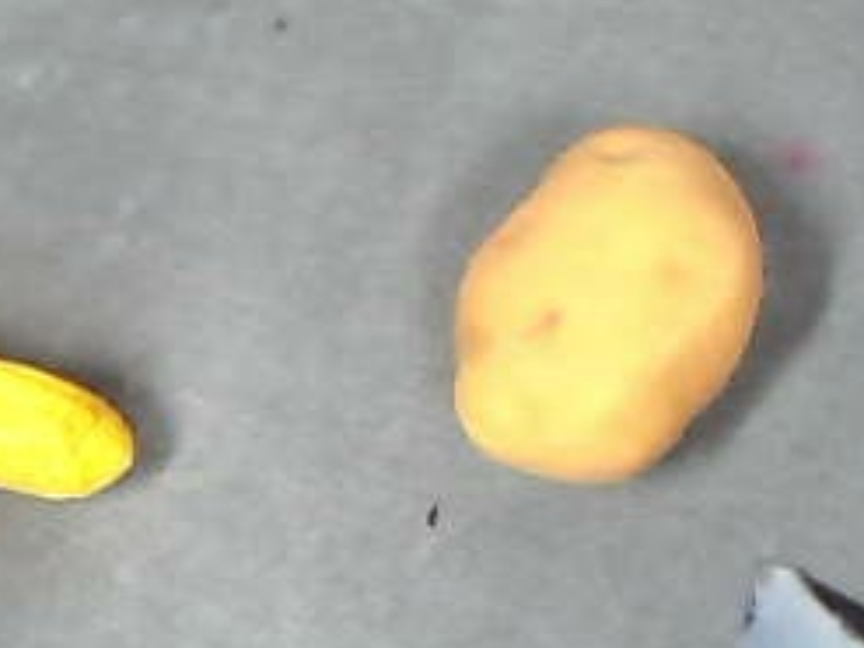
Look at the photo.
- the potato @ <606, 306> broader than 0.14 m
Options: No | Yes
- No
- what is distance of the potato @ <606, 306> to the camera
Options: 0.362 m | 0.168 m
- 0.362 m
